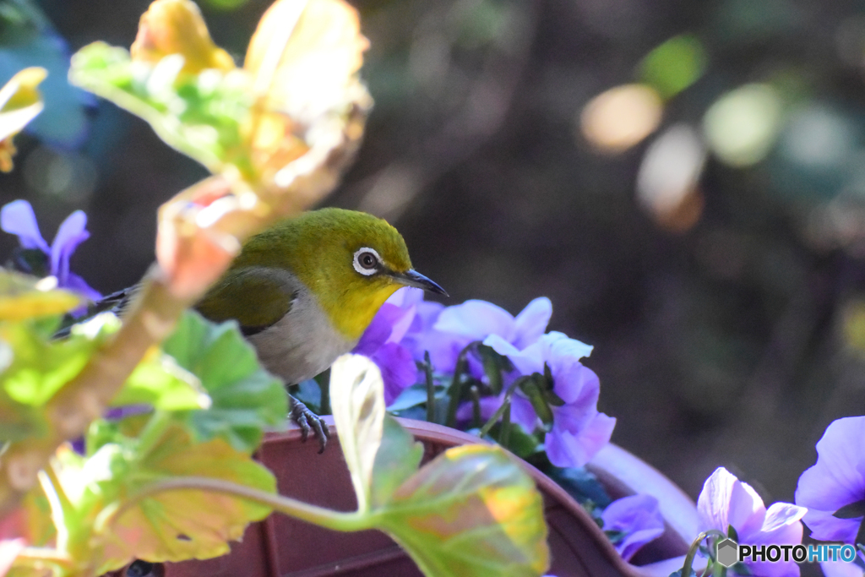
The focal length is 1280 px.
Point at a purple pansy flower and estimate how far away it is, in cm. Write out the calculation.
Position in the image: (570, 389)
Edge pixels: (535, 341), (590, 458)
Size in the image = √((590 - 535)² + (458 - 341)²) = 129 px
Physical size ≈ 2.9 cm
Distance from the camera = focal length × physical size / size in the image = 1280 × 2.9 / 129 = 28.8 cm
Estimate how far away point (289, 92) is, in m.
0.18
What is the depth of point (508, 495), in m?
0.19
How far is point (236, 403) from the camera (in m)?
0.19
